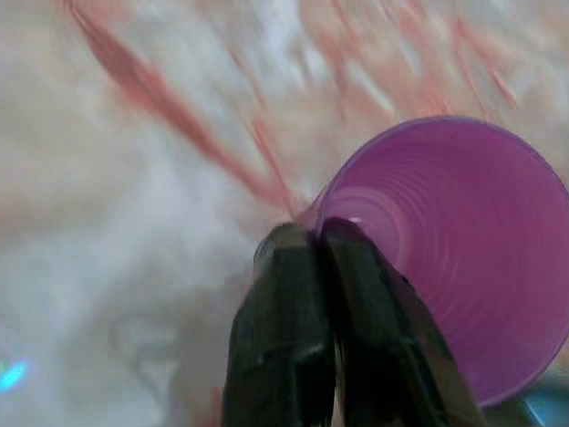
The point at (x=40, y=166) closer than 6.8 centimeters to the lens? No.
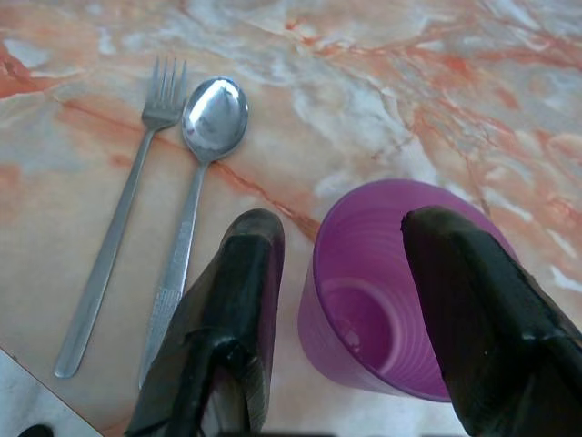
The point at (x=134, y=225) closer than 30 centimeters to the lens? Yes.
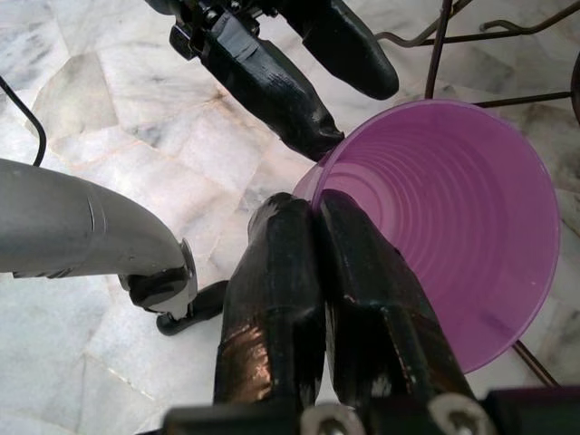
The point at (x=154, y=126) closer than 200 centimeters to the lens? Yes.
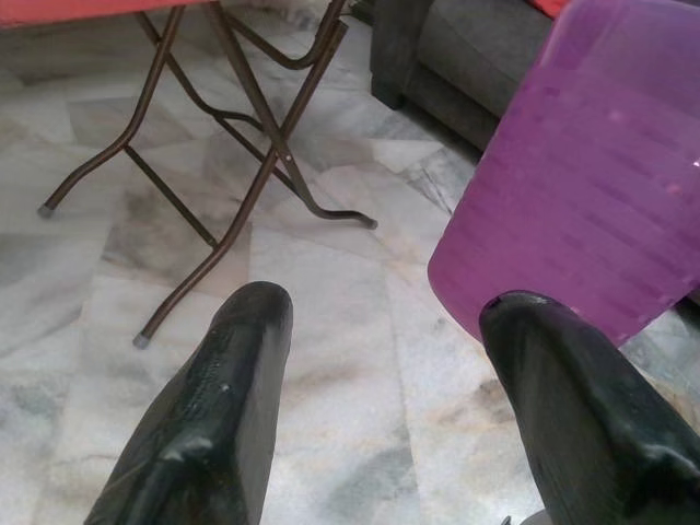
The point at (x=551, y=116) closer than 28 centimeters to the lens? Yes.
